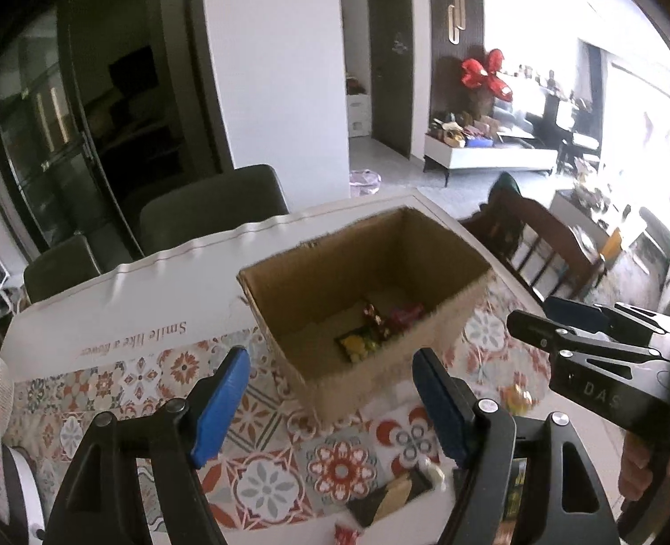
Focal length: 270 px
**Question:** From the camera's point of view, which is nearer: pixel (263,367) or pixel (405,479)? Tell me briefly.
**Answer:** pixel (405,479)

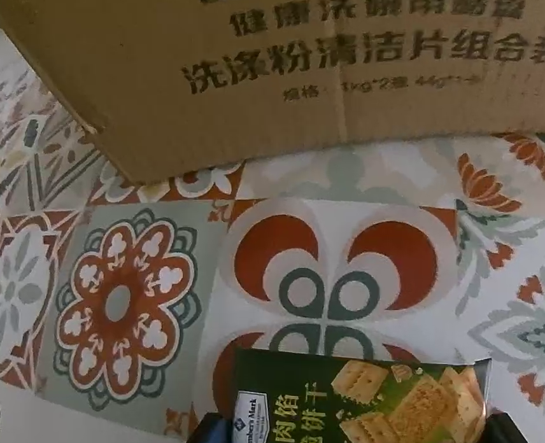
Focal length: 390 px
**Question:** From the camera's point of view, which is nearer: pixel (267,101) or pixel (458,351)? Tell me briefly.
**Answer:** pixel (458,351)

